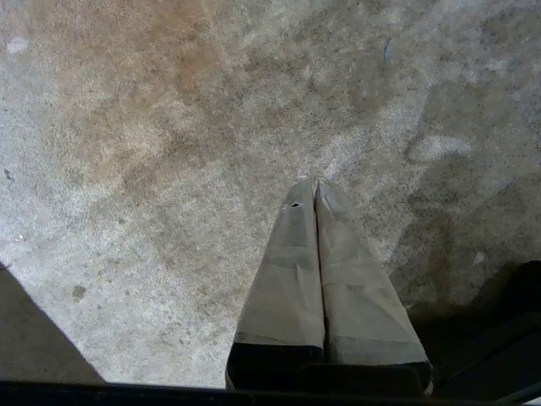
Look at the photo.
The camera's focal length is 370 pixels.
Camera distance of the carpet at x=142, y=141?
47.5 centimetres
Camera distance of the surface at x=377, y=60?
43.0 centimetres
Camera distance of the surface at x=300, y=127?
45.6 centimetres
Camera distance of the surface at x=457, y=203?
46.6 centimetres
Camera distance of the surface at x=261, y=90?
44.9 centimetres
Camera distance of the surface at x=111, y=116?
47.1 centimetres
